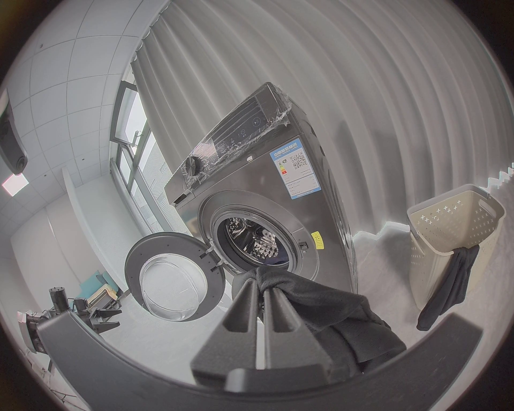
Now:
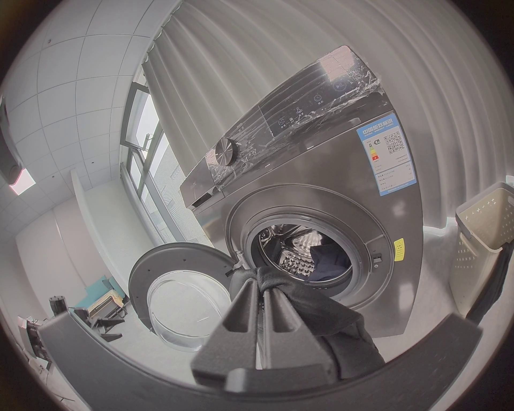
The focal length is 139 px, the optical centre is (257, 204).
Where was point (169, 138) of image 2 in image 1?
[156, 136]
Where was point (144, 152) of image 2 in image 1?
[133, 147]
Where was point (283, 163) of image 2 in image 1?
[227, 175]
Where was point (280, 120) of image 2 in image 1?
[222, 146]
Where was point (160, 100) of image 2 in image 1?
[148, 100]
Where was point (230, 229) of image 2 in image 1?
[202, 221]
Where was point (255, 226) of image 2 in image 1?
[217, 218]
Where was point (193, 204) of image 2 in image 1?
[175, 201]
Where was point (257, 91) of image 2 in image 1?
[234, 97]
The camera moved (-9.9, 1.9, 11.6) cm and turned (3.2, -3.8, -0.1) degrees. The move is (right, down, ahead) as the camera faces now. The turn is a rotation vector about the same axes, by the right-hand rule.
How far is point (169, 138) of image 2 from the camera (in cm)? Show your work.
Match in image 1: (156, 136)
Lens distortion: too large to triangulate
Estimated depth ≈ 113.1 cm
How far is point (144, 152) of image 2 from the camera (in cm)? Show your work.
Match in image 1: (133, 147)
Lens distortion: too large to triangulate
Estimated depth ≈ 203.1 cm
